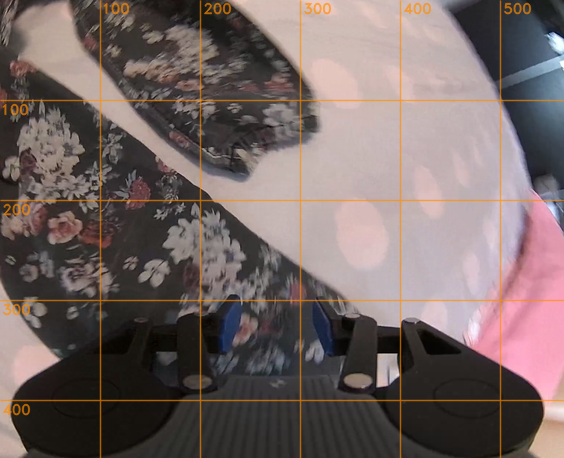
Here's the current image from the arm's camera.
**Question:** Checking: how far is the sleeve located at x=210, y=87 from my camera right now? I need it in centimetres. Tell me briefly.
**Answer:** Approximately 20.0 centimetres.

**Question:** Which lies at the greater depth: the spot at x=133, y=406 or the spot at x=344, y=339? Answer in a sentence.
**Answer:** The more distant is the spot at x=344, y=339.

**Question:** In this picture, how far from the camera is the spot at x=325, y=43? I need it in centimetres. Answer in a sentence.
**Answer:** I'd estimate 27.9 centimetres.

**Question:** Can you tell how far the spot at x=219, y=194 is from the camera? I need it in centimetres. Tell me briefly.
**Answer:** Approximately 19.9 centimetres.

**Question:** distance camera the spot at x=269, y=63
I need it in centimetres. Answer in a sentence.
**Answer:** The camera is 22.3 centimetres from the spot at x=269, y=63.

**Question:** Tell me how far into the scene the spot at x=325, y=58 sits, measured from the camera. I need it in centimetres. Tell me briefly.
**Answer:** Close to 27.4 centimetres.

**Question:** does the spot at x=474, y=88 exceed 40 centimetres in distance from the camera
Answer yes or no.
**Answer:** Yes.

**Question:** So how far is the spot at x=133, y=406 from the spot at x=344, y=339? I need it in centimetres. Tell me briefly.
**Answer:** Estimated: 7.0 centimetres.

